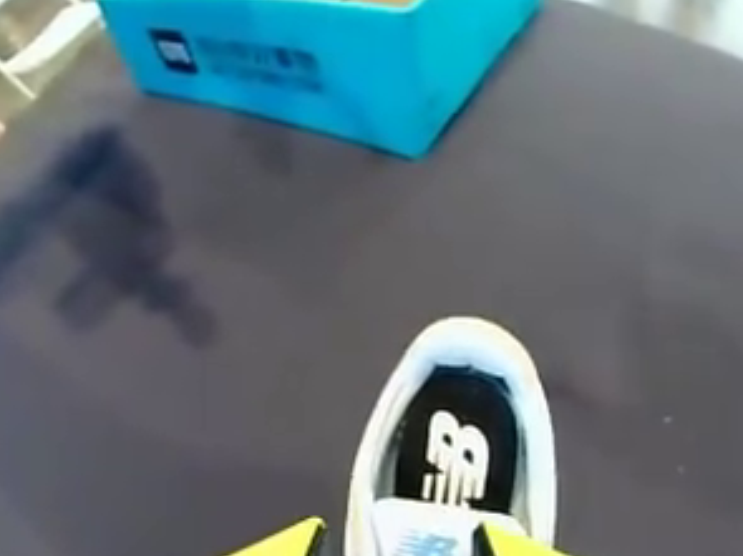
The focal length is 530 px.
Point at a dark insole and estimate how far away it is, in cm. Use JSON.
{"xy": [459, 428], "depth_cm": 23.9}
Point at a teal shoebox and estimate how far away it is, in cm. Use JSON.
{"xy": [363, 74], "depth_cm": 35.3}
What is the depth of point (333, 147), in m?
0.430
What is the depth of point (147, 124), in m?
0.486
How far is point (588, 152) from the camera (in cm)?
40.2
